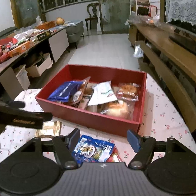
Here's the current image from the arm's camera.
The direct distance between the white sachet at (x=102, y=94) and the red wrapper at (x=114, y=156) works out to 16.1 cm.
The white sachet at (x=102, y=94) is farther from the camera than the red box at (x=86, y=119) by 4.5 cm.
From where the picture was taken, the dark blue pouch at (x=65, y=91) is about 30.5 cm away.
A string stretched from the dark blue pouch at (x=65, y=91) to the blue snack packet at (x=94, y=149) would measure 17.5 cm.
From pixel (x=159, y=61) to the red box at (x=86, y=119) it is 41.8 cm.
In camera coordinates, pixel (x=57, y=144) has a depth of 7.7 cm.
